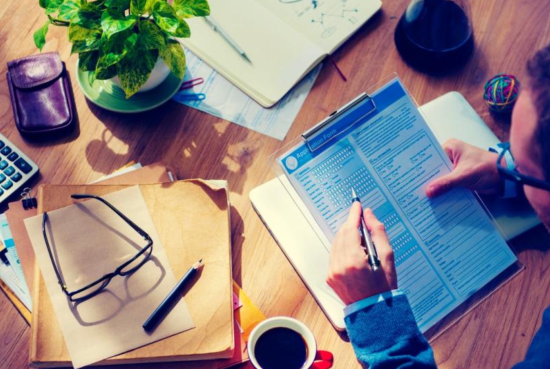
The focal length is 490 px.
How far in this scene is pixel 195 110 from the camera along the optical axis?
1.02 metres

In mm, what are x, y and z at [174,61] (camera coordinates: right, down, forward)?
(-176, -215, 868)

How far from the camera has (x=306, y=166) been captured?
86 cm

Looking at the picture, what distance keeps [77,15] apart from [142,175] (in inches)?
11.6

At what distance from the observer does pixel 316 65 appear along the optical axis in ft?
3.45

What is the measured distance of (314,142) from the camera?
0.86m

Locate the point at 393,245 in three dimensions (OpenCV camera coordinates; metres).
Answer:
(0.21, 0.11, 0.87)

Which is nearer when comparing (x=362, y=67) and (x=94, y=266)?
(x=94, y=266)

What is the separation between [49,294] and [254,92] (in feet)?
1.76

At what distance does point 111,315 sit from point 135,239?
5.2 inches

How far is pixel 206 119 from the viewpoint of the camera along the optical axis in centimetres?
102

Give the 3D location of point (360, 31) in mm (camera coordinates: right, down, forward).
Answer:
(190, -340, 1091)

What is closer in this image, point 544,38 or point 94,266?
point 94,266

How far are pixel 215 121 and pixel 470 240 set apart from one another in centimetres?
55

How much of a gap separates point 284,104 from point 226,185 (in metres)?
0.22

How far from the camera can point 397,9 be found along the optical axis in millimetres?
1113

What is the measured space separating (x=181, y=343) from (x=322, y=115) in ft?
1.70

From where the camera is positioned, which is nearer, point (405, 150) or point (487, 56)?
point (405, 150)

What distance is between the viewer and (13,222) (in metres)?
0.88

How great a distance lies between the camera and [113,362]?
0.80 metres

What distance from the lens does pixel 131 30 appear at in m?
0.82
